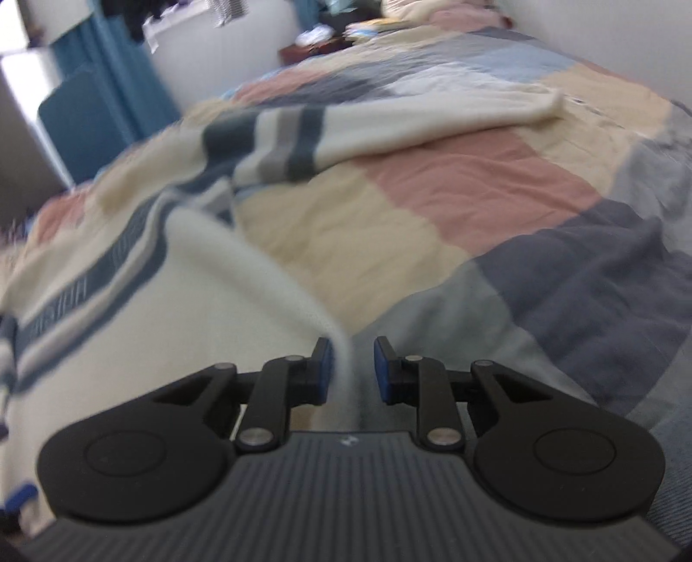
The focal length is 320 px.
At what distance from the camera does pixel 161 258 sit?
0.293 m

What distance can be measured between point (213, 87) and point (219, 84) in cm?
5.3

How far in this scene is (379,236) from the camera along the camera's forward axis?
0.847 feet

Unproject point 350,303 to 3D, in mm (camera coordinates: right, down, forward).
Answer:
(0, 24, 216)

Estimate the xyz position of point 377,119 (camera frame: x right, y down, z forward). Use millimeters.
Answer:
(30, -172, 344)

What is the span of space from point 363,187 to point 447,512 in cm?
30.3

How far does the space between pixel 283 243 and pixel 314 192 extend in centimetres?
7.4

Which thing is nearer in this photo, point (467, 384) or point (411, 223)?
point (467, 384)

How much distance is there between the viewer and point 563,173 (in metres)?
0.268

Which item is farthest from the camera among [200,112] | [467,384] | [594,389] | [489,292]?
[200,112]

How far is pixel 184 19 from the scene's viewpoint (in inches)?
57.14

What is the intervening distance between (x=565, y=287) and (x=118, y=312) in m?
0.406

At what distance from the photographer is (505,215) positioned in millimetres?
248

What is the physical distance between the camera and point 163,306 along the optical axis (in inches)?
10.17

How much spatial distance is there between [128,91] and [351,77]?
1.869m

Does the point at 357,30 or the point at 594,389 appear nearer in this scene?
the point at 594,389

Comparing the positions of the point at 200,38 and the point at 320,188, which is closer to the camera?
the point at 320,188

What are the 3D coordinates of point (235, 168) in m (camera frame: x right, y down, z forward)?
(-0.143, -0.122, 0.366)

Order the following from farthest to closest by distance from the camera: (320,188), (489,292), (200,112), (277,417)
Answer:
1. (200,112)
2. (320,188)
3. (489,292)
4. (277,417)

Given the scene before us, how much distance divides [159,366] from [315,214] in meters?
0.197

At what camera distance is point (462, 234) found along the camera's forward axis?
241 millimetres

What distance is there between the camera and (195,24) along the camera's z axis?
60.13 inches

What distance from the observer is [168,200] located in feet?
1.015
